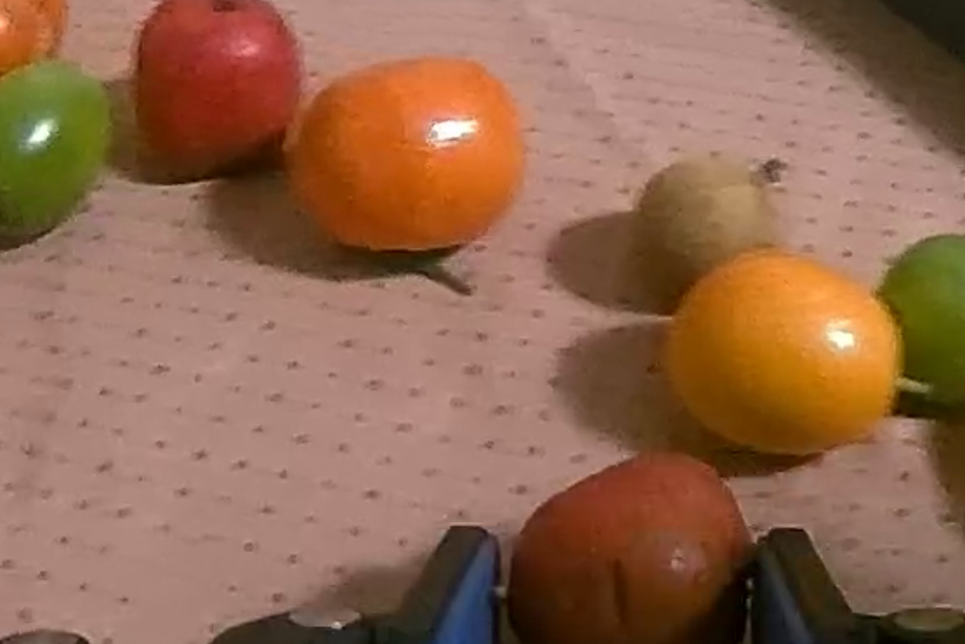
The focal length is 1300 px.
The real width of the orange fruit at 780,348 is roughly 3.4 centimeters.
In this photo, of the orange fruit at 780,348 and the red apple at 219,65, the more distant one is the red apple.
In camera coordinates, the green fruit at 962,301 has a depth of 19.6 centimeters.
